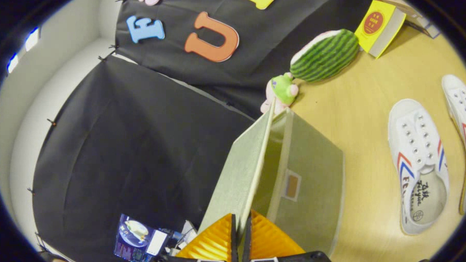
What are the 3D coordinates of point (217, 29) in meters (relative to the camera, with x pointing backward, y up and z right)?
(-0.680, 0.592, -0.079)

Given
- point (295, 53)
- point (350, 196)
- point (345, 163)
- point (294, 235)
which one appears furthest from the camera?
point (295, 53)

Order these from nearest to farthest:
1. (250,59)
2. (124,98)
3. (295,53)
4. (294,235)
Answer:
(294,235)
(295,53)
(250,59)
(124,98)

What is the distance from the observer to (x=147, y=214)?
2.805ft

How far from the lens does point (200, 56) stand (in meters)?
0.858

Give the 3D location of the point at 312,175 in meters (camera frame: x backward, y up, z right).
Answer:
(-0.201, -0.069, 0.109)

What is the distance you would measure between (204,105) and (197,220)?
35.37 inches

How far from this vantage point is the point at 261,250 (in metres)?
0.070

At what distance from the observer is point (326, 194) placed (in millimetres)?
202

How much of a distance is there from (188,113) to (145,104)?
30.7 cm

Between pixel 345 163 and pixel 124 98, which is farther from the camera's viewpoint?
pixel 124 98

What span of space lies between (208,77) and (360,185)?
990 mm

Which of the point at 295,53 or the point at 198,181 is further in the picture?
the point at 198,181

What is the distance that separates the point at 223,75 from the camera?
936 millimetres

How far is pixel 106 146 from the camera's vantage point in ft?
2.766

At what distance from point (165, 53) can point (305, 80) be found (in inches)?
33.12

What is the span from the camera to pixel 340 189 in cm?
22.8

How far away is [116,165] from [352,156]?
3.815 feet

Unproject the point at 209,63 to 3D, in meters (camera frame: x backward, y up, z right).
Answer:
(-0.884, 0.456, -0.133)

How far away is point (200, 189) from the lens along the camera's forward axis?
39.65 inches

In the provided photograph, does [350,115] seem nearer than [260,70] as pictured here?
Yes

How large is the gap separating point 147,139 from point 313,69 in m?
0.977

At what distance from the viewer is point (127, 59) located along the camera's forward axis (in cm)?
93.2
